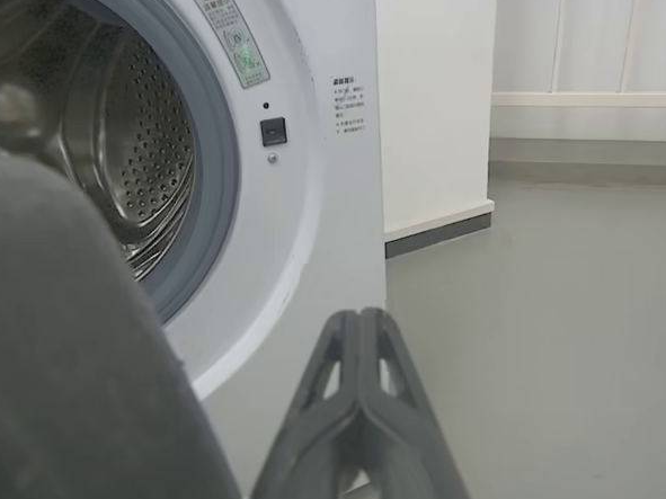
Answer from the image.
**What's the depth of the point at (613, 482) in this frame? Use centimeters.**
67.3 centimeters or so.

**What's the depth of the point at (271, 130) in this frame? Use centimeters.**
48.3 centimeters or so.

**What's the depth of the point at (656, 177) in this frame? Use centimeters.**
150.5 centimeters or so.

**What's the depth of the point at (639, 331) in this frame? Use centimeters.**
95.4 centimeters or so.

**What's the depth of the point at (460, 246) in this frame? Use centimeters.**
132.7 centimeters or so.

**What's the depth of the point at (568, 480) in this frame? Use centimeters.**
68.7 centimeters or so.

